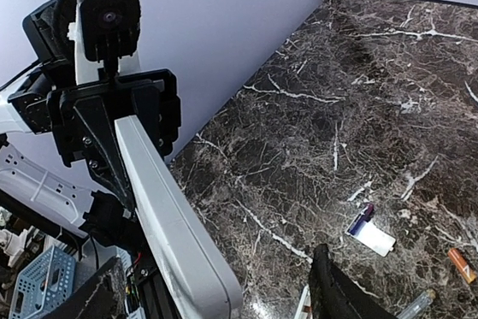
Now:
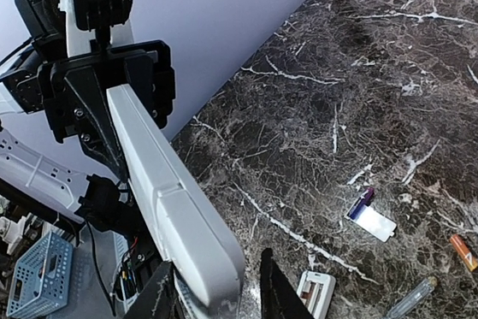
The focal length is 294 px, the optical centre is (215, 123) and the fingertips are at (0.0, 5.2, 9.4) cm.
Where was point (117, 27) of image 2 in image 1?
[125, 58]
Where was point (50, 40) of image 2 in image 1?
[58, 65]
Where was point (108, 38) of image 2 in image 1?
[116, 68]
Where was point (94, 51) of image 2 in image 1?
[102, 80]
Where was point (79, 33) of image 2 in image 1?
[87, 63]
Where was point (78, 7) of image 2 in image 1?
[87, 39]
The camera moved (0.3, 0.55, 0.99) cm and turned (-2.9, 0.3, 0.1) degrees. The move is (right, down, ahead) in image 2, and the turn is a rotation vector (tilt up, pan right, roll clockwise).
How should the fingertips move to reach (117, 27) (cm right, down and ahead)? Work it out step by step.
In image 1: (125, 58)
Lens distortion: too large to triangulate
Depth ≈ 19.2 cm
Right of the camera ≈ -6.9 cm
Down from the camera ≈ -6.8 cm
From the fingertips = (right, down, depth) - fingertips = (-6.9, -6.8, 19.2) - (0.0, 5.2, 9.4) = (-6.9, -12.0, 9.8) cm
Between the fingers? no
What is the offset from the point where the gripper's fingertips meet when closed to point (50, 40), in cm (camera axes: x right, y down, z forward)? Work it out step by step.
In image 1: (58, 65)
Lens distortion: too large to triangulate
Depth ≈ 24.8 cm
Right of the camera ≈ -16.1 cm
Down from the camera ≈ -8.1 cm
From the fingertips = (right, down, depth) - fingertips = (-16.1, -8.1, 24.8) - (0.0, 5.2, 9.4) = (-16.1, -13.3, 15.4) cm
Between the fingers? no
